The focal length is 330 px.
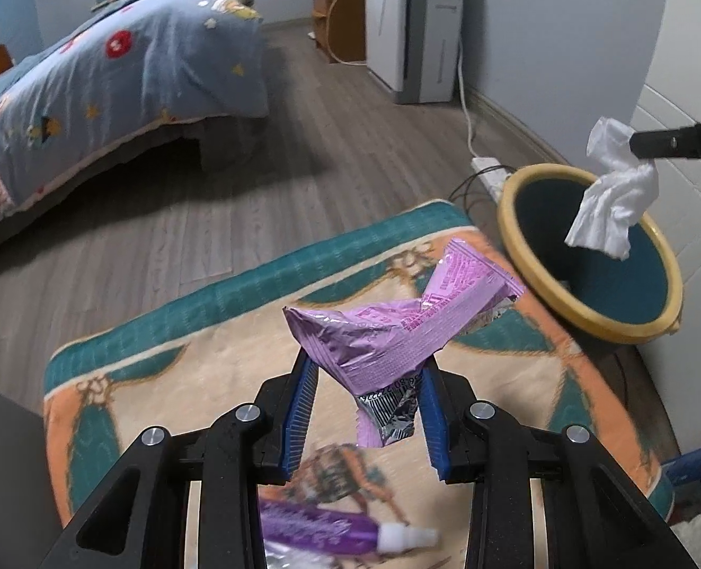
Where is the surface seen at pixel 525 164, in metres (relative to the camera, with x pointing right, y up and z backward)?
(0.504, 0.346, -0.801)

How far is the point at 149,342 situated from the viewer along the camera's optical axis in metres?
0.252

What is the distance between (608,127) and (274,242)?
0.599 meters

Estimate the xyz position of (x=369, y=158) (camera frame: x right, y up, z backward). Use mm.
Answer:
(48, 332, -817)

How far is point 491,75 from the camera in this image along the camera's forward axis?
853 millimetres

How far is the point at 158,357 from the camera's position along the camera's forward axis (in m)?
0.247

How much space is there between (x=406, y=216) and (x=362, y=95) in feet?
3.314

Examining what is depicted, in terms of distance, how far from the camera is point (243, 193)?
75.0 centimetres

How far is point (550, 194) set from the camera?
0.365 m

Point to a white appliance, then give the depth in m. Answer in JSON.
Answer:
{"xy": [415, 27], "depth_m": 0.794}

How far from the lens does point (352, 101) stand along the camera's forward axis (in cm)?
106.1

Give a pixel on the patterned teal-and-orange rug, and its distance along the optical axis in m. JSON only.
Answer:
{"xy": [166, 376], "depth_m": 0.242}

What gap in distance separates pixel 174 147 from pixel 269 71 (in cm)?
78.0

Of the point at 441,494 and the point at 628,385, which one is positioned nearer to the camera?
the point at 441,494

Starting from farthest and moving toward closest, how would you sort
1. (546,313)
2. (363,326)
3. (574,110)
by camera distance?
(574,110) → (546,313) → (363,326)

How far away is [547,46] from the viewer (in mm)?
573

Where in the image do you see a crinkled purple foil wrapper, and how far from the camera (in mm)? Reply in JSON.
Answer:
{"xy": [393, 328], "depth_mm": 110}

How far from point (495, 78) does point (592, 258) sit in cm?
77.9

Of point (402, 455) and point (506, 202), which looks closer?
point (402, 455)

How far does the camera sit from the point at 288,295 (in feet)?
0.915
